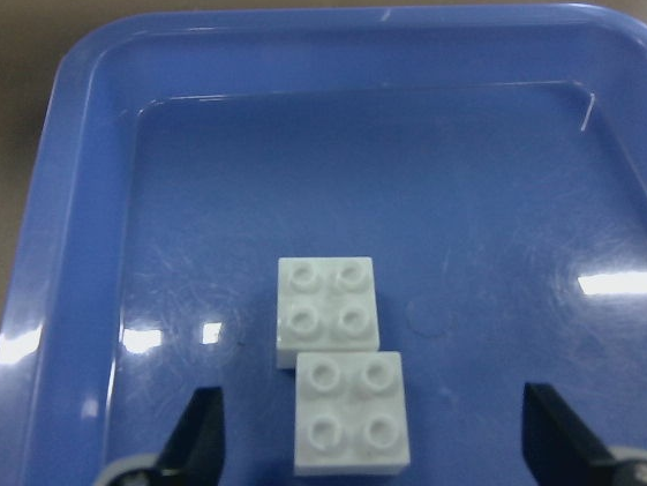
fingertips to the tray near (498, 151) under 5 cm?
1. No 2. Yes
1
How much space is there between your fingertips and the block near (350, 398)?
0.8 cm
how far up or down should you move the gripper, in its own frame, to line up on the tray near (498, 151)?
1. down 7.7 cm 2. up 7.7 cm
2
